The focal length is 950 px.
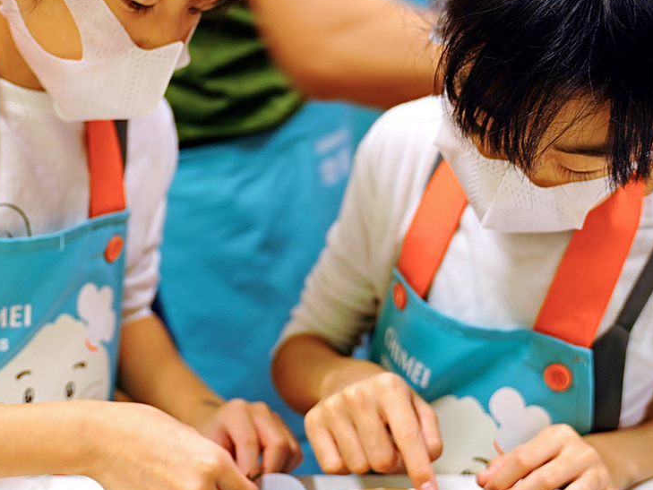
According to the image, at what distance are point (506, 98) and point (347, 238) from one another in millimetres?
433

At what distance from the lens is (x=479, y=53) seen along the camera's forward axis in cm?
85

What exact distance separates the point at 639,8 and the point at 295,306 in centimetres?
83

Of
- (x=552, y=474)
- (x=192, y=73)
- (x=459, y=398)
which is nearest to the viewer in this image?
(x=552, y=474)

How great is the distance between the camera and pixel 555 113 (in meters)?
0.83

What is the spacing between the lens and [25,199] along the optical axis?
1.02 m

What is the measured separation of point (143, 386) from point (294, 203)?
445mm

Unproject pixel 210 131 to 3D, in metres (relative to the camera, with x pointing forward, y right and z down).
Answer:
(1.43, -0.18, -0.17)

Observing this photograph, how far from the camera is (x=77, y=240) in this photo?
105 centimetres

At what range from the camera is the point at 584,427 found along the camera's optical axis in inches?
42.4

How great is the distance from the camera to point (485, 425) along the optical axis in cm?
110

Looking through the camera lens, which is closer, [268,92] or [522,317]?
[522,317]

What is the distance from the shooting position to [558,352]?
3.42 feet

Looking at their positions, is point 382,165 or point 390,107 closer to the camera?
point 382,165

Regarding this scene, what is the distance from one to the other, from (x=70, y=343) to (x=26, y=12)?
39cm

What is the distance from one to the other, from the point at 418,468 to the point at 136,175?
518mm

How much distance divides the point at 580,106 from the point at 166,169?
573 mm

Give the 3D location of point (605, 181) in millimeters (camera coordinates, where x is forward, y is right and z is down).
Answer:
(945, 269, -61)

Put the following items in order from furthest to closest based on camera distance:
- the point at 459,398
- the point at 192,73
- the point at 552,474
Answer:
the point at 192,73
the point at 459,398
the point at 552,474

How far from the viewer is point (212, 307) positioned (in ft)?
4.90

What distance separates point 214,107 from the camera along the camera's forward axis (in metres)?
1.40

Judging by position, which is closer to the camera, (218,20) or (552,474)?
(552,474)

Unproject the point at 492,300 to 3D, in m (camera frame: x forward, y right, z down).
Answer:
(1.10, 0.19, 0.06)
